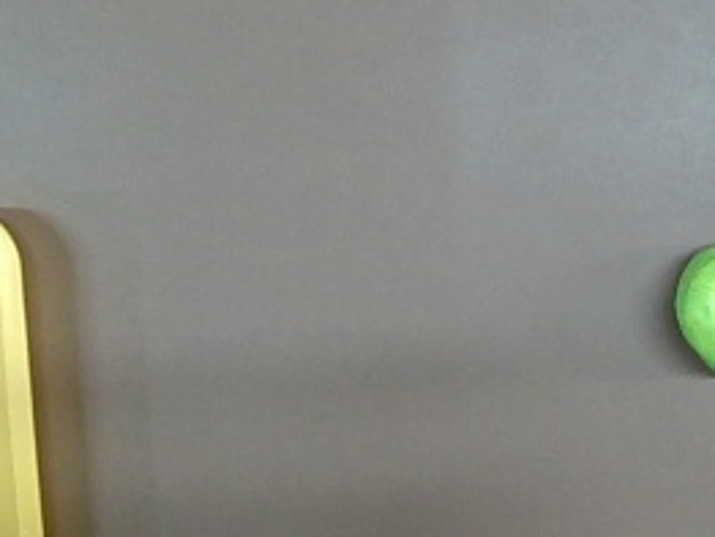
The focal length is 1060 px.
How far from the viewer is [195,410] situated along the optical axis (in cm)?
67.3

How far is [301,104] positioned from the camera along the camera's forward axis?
2.124 feet

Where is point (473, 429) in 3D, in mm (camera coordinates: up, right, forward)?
(-98, 71, 638)

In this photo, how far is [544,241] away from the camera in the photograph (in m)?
0.623

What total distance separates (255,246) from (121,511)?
188 millimetres

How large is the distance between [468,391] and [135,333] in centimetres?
20.5

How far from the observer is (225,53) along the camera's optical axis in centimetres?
65.5

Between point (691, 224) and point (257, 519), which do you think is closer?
point (691, 224)

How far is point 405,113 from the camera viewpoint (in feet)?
2.083

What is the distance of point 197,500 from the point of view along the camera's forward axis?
2.221 ft

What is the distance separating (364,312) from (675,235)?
19.1 cm

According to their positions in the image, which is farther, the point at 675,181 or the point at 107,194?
the point at 107,194

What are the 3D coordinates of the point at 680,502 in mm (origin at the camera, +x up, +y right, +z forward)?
(-143, 196, 615)

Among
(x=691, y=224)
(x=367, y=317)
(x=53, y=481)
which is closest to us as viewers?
(x=691, y=224)

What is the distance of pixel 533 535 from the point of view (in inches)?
25.00

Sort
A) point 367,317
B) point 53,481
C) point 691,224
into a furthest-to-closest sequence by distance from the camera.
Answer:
point 53,481 → point 367,317 → point 691,224

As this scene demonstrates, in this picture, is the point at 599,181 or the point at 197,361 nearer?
the point at 599,181

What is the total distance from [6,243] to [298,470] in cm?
21.2

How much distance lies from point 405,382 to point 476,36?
0.684ft

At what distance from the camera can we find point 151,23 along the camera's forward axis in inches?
26.08

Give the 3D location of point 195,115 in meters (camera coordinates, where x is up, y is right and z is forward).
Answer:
(0.088, -0.092, 0.661)

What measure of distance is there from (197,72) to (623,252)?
0.271 m

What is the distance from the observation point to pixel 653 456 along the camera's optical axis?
0.617m
